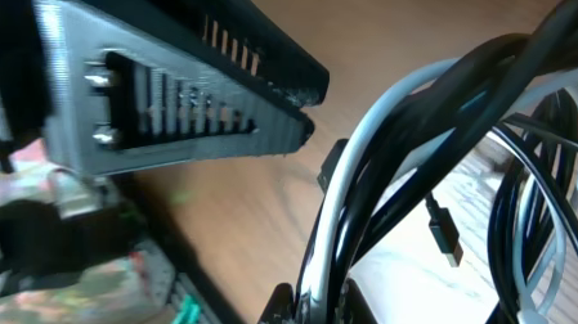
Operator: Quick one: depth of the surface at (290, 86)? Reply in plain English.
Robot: Relative to the camera, the surface at (290, 86) sits at a depth of 0.157 m.
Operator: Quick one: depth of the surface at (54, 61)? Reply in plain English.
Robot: Relative to the camera, the surface at (54, 61) sits at a depth of 0.116 m.
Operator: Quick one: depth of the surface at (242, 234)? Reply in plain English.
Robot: Relative to the camera, the surface at (242, 234) sits at a depth of 0.401 m.
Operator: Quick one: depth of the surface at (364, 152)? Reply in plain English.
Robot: Relative to the camera, the surface at (364, 152) sits at a depth of 0.091 m.
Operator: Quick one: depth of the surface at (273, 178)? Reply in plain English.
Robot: Relative to the camera, the surface at (273, 178) sits at a depth of 0.362 m.
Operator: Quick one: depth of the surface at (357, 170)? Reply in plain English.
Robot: Relative to the camera, the surface at (357, 170) sits at a depth of 0.090 m.
